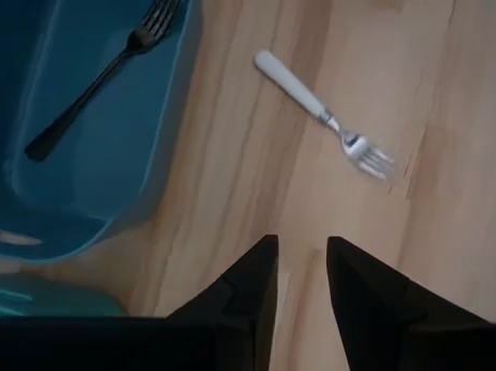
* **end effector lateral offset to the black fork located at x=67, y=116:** left by 0.210 metres
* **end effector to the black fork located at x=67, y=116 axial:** 0.234 metres
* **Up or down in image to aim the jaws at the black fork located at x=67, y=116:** up
